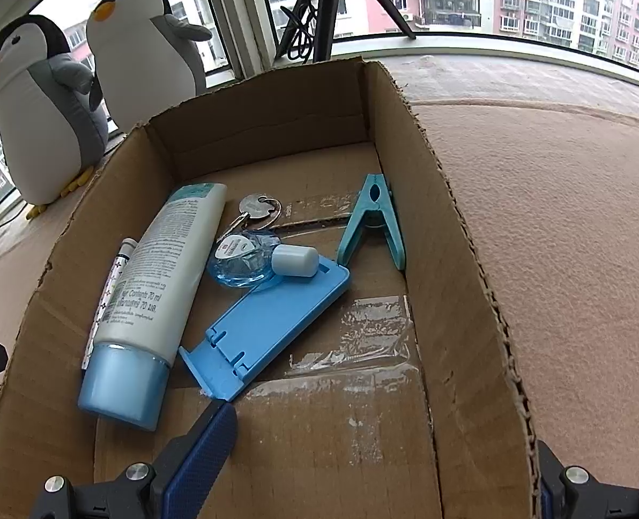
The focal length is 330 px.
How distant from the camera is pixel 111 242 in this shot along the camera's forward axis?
0.539ft

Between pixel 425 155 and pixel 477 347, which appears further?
pixel 425 155

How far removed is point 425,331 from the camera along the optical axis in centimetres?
11.1

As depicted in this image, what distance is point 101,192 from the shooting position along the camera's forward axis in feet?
0.524

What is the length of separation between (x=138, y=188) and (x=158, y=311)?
0.111 m

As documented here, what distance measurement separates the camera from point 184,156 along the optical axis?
224 millimetres

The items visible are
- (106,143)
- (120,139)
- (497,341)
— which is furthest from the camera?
(120,139)

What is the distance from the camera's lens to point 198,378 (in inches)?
4.62

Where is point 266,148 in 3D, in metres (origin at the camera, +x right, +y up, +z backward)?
(-0.038, 0.078, -0.222)

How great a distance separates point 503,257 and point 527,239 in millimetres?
21

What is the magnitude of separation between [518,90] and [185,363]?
1.245 ft

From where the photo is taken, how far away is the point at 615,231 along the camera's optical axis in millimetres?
139

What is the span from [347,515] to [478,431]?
2.23 inches

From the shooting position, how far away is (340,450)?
100mm

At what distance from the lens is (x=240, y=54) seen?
34.6 centimetres

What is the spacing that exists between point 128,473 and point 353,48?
0.468 meters

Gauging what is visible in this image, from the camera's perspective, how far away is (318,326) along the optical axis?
0.135 metres

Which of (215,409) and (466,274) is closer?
(466,274)

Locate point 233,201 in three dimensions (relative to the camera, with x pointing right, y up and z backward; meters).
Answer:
(-0.054, 0.037, -0.203)

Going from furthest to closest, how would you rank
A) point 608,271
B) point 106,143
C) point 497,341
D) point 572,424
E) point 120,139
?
1. point 120,139
2. point 106,143
3. point 608,271
4. point 572,424
5. point 497,341

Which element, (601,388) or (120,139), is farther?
(120,139)

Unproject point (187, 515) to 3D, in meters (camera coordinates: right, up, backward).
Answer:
(-0.036, -0.062, -0.061)

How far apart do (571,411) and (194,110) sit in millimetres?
267
